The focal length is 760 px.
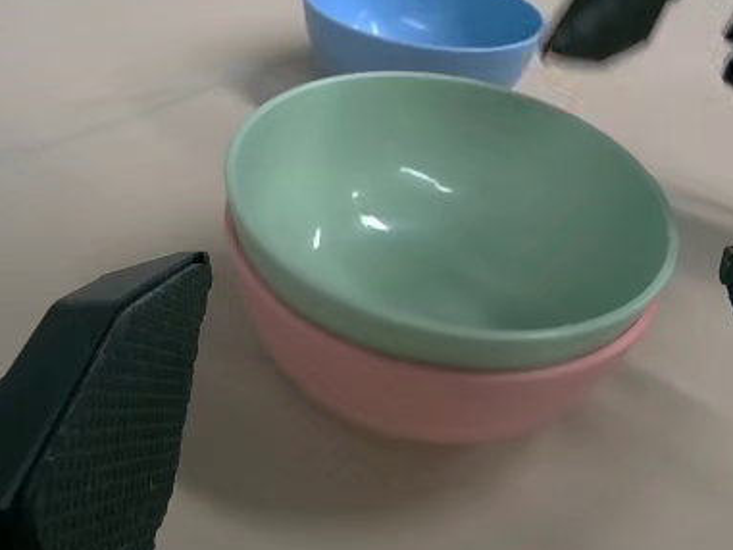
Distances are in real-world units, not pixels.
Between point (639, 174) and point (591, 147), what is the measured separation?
0.076 ft

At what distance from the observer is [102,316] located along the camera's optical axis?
0.247ft

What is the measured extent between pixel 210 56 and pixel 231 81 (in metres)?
0.036

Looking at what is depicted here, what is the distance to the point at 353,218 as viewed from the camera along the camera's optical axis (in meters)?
0.276

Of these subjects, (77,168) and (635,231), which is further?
(77,168)

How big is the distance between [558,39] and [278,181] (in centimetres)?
10.2

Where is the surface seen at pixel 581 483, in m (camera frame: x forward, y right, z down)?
(0.228, 0.064, 0.062)

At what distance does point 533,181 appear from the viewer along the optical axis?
0.891 ft

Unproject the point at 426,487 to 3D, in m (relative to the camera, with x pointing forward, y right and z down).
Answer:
(0.221, 0.017, 0.060)

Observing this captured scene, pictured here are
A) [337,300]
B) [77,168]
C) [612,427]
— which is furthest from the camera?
[77,168]

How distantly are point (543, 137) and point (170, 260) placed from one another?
0.199 meters

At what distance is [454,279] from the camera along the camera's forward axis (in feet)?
0.889

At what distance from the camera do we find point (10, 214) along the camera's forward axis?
1.001ft

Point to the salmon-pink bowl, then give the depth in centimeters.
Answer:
[437, 389], 18.3 centimeters

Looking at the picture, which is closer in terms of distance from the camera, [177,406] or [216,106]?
[177,406]

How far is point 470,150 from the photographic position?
0.921 ft

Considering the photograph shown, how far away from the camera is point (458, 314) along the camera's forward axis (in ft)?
0.855

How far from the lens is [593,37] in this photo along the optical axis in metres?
0.231
